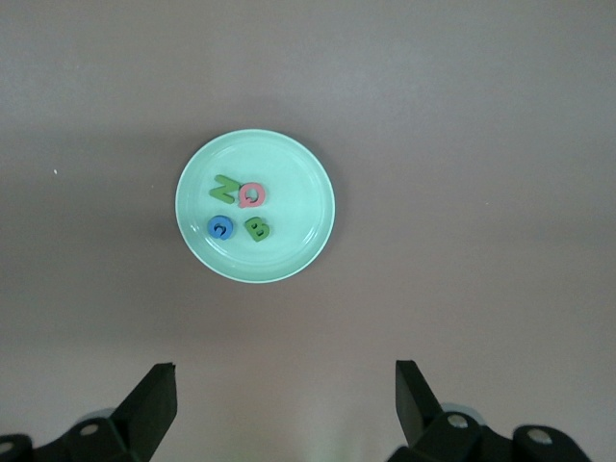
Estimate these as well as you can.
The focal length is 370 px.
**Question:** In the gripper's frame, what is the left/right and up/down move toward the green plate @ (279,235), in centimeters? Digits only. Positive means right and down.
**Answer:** (-2.7, -1.8)

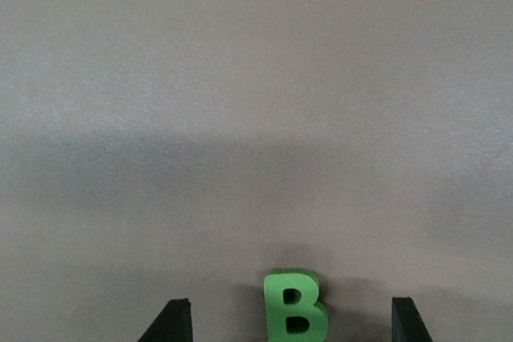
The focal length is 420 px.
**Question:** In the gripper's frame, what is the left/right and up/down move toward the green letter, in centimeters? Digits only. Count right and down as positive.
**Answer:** (+0.2, +0.4)

